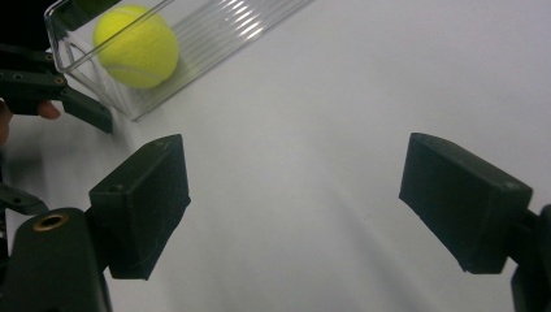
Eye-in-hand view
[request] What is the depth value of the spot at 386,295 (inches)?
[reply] 6.0 in
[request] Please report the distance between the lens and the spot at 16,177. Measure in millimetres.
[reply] 276 mm
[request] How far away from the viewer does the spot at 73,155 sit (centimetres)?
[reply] 26.7 cm
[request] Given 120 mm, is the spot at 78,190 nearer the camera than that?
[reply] No
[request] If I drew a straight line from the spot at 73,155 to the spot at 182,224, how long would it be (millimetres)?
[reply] 149 mm
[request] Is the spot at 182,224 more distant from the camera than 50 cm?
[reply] No
